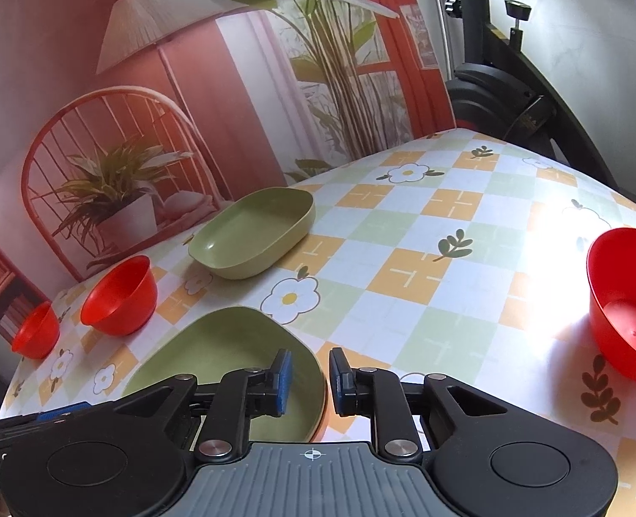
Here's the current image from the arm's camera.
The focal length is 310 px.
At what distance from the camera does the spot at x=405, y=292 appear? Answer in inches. 9.6 in, roughly.
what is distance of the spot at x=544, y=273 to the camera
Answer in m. The spot at x=544, y=273 sits about 0.205 m away.
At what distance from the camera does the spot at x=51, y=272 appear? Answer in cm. It's about 54.6 cm away.
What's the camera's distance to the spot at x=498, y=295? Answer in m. It's 0.209 m away.
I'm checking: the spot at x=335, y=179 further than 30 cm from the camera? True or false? true
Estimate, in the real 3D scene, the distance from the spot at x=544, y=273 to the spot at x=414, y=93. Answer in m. ~0.502 m
